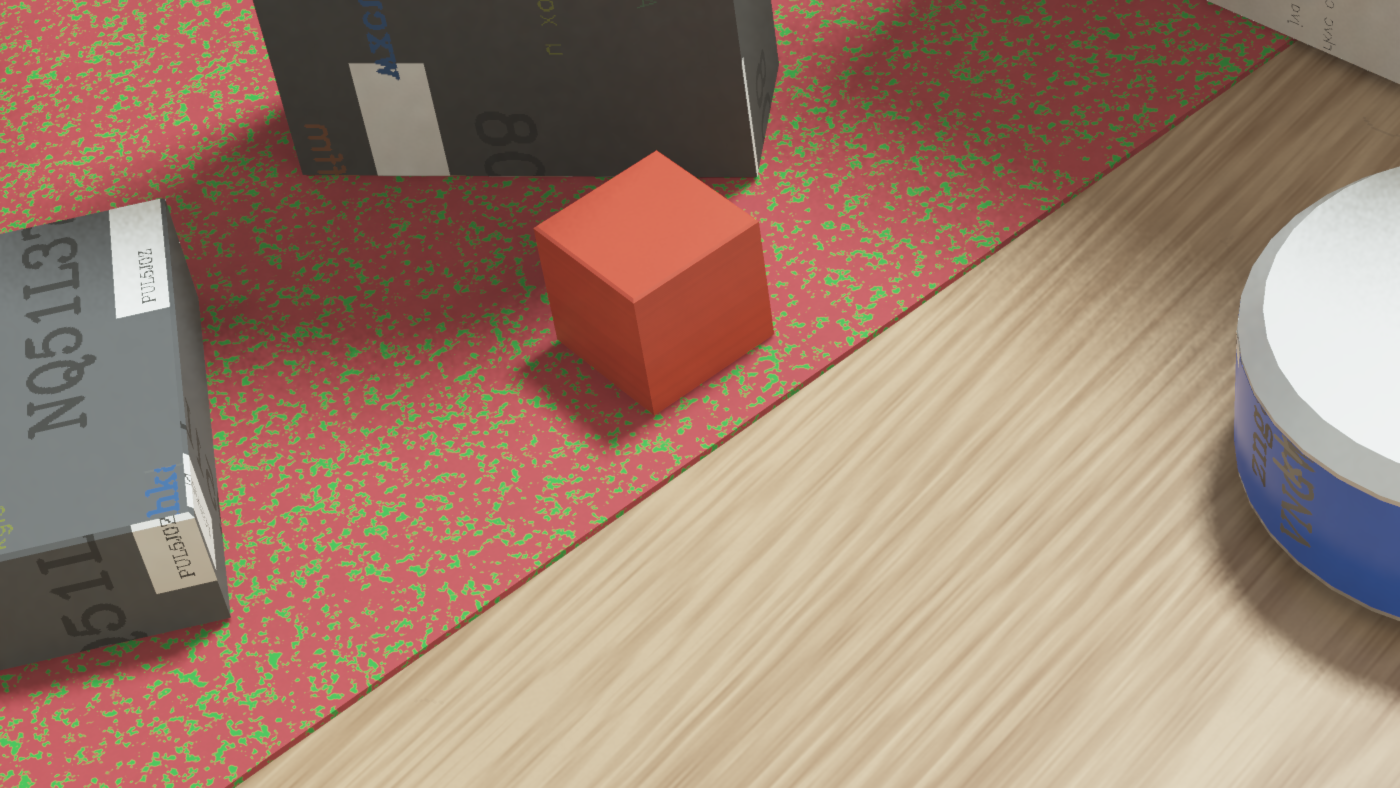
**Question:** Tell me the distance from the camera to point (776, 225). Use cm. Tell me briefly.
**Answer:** Looks like 52.4 cm.

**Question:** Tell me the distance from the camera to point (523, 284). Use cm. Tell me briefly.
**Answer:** Looks like 52.1 cm.

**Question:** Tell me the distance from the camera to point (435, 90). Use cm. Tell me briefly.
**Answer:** Looks like 52.9 cm.

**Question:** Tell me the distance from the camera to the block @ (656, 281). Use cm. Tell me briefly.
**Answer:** Looks like 47.4 cm.

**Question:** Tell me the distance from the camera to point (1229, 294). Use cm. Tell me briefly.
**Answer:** Looks like 49.9 cm.

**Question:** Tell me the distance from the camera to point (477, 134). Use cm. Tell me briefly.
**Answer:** Looks like 53.6 cm.

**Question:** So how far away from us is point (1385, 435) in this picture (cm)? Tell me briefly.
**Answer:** Estimated at 42.3 cm.

